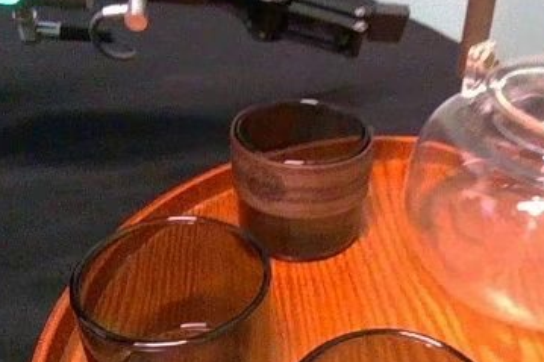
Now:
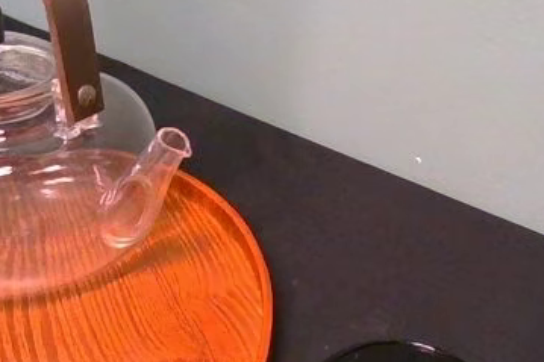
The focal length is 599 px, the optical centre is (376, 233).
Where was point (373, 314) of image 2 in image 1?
out of view
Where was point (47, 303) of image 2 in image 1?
out of view
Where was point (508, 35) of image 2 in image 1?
out of view
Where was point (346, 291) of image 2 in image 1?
out of view
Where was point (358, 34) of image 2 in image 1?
out of view
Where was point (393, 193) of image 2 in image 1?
out of view
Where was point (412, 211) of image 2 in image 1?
out of view
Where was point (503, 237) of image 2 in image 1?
out of view
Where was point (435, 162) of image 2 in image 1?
out of view
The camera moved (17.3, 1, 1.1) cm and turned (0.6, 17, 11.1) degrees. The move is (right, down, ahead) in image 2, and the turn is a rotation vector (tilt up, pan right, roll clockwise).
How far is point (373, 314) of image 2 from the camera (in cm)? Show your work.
Same point in image 1: out of view, so can't triangulate
Depth by eye ≈ 30.0 cm
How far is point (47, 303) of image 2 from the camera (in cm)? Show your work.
Same point in image 1: out of view, so can't triangulate
Depth by eye ≈ 27.9 cm
